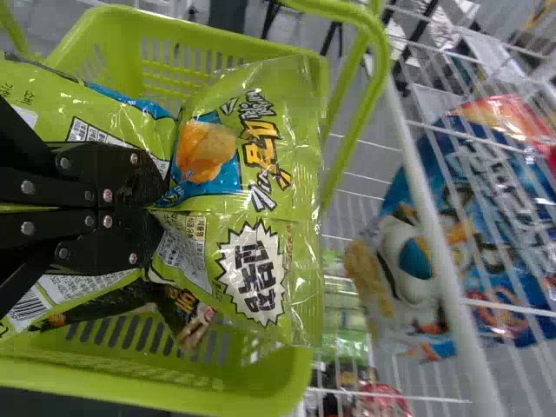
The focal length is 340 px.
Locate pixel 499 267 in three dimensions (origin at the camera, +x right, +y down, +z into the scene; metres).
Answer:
(0.218, 0.061, 0.339)

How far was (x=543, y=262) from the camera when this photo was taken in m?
0.315

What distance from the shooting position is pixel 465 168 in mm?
384

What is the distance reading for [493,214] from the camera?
35.5 centimetres

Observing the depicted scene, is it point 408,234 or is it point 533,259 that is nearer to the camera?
point 533,259

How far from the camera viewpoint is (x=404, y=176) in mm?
465

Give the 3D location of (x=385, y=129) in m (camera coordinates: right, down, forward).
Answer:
(0.619, -0.461, 2.048)

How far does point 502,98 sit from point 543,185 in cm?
13.3

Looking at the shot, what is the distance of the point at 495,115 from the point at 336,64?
6.779 ft

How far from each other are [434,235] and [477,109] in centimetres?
27.6

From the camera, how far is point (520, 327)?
317 millimetres

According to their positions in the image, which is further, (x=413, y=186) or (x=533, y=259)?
(x=533, y=259)

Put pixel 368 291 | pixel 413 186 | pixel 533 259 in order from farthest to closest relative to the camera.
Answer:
pixel 368 291
pixel 533 259
pixel 413 186

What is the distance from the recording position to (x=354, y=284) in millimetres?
521

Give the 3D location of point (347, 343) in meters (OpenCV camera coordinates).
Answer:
(0.135, 0.281, 0.697)

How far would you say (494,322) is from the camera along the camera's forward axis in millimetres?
330

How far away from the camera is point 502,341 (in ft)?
1.079

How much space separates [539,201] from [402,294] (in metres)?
0.175

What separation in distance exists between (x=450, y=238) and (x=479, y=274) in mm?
50

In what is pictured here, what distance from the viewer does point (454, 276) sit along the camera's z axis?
19.3 cm

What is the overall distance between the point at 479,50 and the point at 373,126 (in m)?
0.651

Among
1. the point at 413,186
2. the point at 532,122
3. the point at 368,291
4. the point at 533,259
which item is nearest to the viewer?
the point at 413,186

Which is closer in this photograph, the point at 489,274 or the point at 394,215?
the point at 489,274
